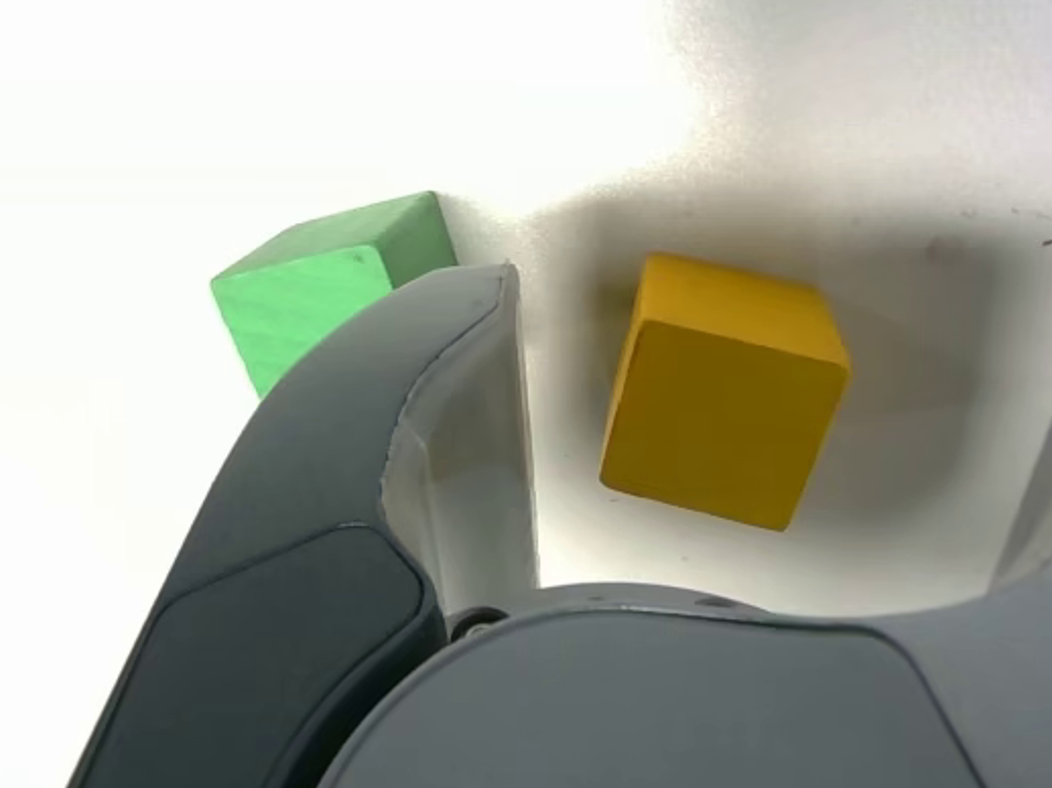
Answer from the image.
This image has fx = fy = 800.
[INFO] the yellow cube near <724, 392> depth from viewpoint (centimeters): 15
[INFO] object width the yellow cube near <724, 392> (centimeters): 4
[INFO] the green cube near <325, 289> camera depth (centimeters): 16
